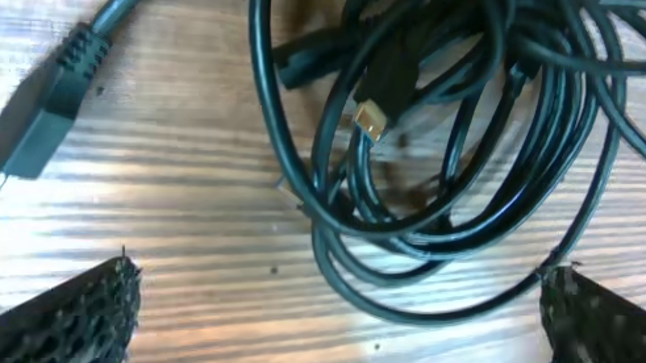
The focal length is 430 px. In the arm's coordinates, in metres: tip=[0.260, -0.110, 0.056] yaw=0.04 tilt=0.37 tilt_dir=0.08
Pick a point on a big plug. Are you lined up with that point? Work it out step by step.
Big plug: pixel (45, 119)
Spot straight below the gripper: (295, 188)
Gap right in the image ≈ -0.060 m
Gap up in the image ≈ 0.030 m
Image right, in the arm's axes = (cos(yaw), sin(yaw)) = (cos(0.04), sin(0.04)) = (0.999, 0.040)
Image up, in the arm's axes = (-sin(yaw), cos(yaw)) = (-0.040, 0.999)
Move = gap right × image right + gap up × image up = -0.060 × (0.999, 0.040) + 0.030 × (-0.040, 0.999) = (-0.061, 0.028) m
New position = tip + move = (0.260, -0.110) + (-0.061, 0.028) = (0.199, -0.082) m
Length of the move = √((-0.061)² + 0.028²) = 0.067 m
Lined up (within 0.02 m)? 0.067 ≥ 0.02, so no
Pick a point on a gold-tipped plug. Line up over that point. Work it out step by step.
Gold-tipped plug: pixel (375, 116)
Spot straight below the gripper: (295, 188)
Gap right in the image ≈ 0.019 m
Gap up in the image ≈ 0.027 m
Image right, in the arm's axes = (cos(yaw), sin(yaw)) = (cos(0.04), sin(0.04)) = (0.999, 0.040)
Image up, in the arm's axes = (-sin(yaw), cos(yaw)) = (-0.040, 0.999)
Move = gap right × image right + gap up × image up = 0.019 × (0.999, 0.040) + 0.027 × (-0.040, 0.999) = (0.018, 0.028) m
New position = tip + move = (0.260, -0.110) + (0.018, 0.028) = (0.278, -0.082) m
Length of the move = √(0.018² + 0.028²) = 0.033 m
Already lined up (within 0.02 m)? 0.033 ≥ 0.02, so no
